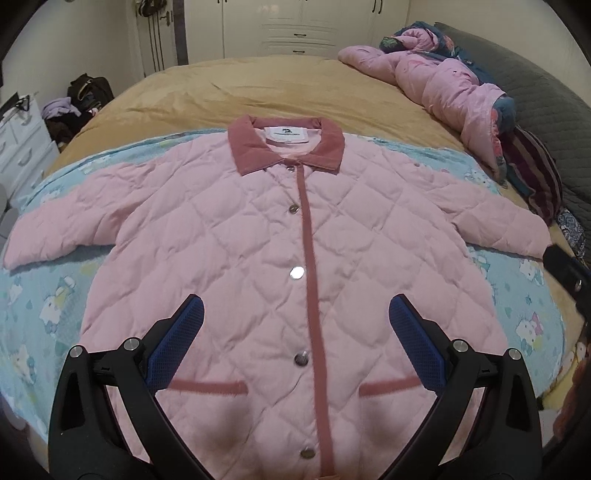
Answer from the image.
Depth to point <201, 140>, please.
40.2 centimetres from the camera.
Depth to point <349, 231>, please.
30.6 centimetres from the camera.
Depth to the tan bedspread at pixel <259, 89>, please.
70.0 centimetres from the camera.
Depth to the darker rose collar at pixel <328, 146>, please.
40.9 centimetres from the camera.
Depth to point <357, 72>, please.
109.0 centimetres from the camera.
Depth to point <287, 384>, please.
18.1 centimetres from the camera.
